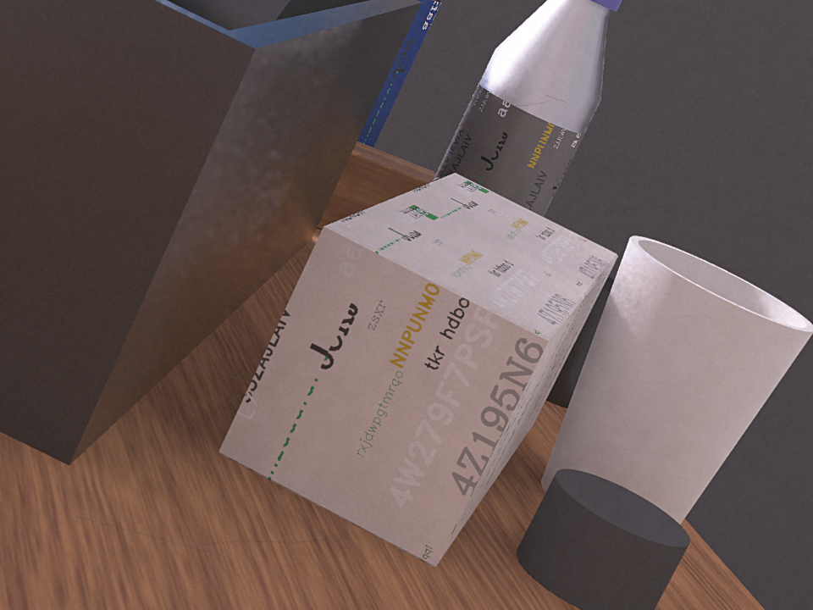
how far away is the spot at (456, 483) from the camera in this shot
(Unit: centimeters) 55.6 cm
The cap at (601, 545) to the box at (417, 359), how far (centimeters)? 8.3 cm
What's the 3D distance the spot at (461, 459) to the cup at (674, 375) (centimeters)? 12.3 cm
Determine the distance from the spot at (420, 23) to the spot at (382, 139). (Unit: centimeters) 220.6 cm
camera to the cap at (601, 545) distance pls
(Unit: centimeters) 58.1 cm
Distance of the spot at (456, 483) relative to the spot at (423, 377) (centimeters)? 3.2 cm
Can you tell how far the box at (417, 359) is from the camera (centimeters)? 55.4 cm
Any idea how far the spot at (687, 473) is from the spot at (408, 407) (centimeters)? 14.8 cm
